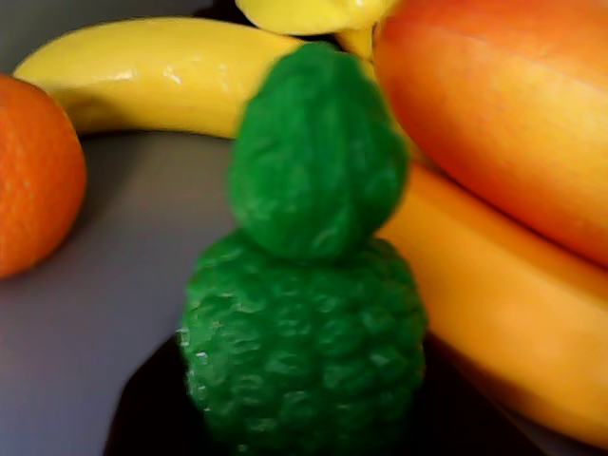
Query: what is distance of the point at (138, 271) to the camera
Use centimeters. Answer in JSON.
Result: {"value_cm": 15.0}
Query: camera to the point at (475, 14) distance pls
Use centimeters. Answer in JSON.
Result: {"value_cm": 11.6}
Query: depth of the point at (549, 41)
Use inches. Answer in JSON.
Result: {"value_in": 4.2}
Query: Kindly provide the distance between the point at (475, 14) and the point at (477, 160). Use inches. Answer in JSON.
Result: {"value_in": 1.1}
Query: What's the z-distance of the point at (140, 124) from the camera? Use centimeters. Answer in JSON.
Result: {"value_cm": 19.4}
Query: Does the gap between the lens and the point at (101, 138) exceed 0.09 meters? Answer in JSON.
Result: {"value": true}
